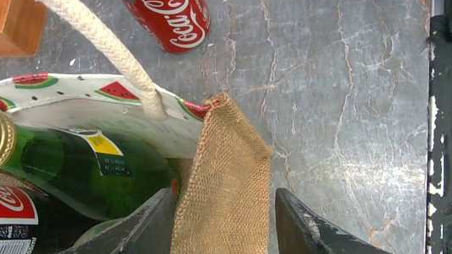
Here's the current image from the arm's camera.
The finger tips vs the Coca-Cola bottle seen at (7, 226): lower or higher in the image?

higher

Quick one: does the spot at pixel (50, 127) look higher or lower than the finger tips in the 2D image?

higher

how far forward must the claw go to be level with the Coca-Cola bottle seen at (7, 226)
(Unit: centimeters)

0.5 cm

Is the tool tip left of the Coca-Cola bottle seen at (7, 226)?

no

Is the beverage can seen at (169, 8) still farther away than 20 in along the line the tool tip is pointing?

no

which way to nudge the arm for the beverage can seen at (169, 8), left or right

left

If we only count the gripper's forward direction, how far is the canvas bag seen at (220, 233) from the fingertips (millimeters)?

15 mm

